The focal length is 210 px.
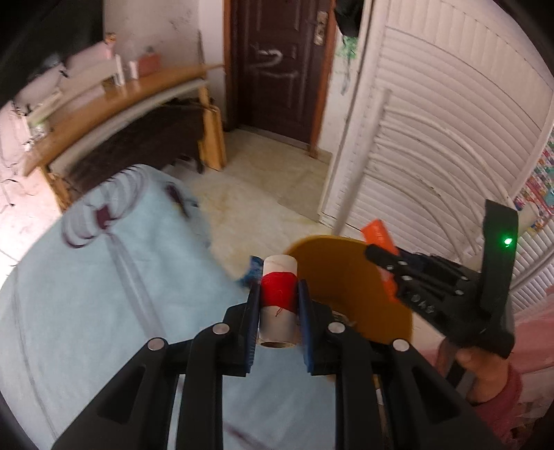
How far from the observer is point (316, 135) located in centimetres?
142.4

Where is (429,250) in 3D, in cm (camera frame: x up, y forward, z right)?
(-7.1, 85.1, 73.8)

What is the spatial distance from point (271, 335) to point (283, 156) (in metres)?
1.58

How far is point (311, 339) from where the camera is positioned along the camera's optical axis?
0.07 meters

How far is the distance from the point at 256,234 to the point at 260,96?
117.0 cm

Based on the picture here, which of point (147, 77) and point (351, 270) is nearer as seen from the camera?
point (351, 270)

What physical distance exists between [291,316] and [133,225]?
0.591ft

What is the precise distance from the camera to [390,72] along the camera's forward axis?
462mm

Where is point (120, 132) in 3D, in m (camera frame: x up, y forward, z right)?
(0.580, 0.848, -0.890)

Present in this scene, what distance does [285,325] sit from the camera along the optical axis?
0.324 ft

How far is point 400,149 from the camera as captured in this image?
317mm

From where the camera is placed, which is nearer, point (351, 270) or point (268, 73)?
point (351, 270)

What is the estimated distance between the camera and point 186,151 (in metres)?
1.09

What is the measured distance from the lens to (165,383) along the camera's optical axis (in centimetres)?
5.2

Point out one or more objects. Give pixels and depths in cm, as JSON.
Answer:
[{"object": "brown door", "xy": [277, 69], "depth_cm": 120.9}, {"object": "bin", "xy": [346, 277], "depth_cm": 40.0}, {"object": "blue-clothed table", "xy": [104, 294], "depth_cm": 13.5}]

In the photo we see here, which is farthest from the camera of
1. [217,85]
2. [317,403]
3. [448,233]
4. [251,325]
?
[217,85]

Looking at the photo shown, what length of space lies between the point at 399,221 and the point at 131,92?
141.8 cm

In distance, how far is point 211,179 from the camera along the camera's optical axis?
1345 millimetres
